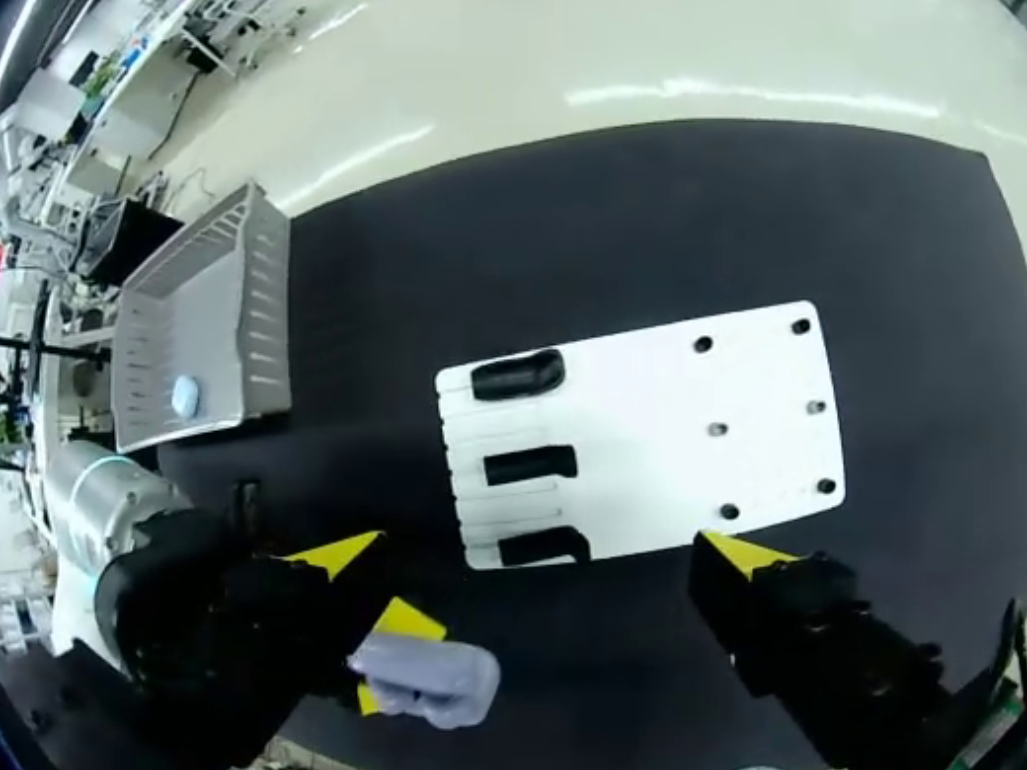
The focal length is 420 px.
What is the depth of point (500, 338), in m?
0.311
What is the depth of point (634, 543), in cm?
28.2
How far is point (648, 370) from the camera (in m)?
0.289
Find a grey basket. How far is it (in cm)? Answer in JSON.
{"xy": [204, 308], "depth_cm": 37.4}
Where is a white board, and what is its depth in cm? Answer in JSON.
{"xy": [682, 431], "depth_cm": 28.2}
